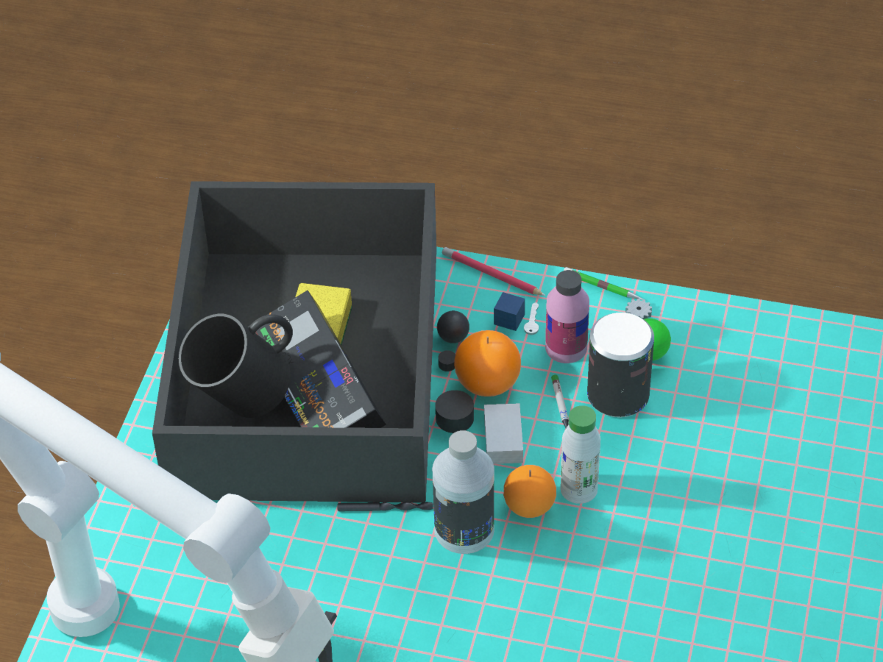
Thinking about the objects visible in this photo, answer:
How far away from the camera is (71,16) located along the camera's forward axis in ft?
13.276

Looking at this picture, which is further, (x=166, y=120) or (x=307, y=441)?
(x=166, y=120)

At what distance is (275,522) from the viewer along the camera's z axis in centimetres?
242.2

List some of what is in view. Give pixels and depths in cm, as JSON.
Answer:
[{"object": "box", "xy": [320, 371], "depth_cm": 247.0}, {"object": "cube", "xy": [509, 311], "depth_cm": 259.2}]

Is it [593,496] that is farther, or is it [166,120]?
[166,120]

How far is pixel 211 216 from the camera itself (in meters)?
2.654

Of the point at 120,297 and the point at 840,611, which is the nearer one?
the point at 840,611

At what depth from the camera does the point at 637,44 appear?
12.998ft

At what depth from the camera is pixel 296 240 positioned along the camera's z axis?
268.1 cm

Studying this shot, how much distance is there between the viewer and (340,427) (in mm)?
2358

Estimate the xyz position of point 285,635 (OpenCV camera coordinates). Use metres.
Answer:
(-0.152, 0.297, 2.078)

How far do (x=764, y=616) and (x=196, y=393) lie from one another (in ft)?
2.370

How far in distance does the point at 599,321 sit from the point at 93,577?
2.121ft

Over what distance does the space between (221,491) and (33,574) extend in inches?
33.46

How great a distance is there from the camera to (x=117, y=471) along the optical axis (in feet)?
6.689

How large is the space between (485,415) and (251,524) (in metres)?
0.535

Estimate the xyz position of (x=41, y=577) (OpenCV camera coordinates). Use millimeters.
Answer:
(-596, 367, 3178)

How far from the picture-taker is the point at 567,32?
398.8 cm
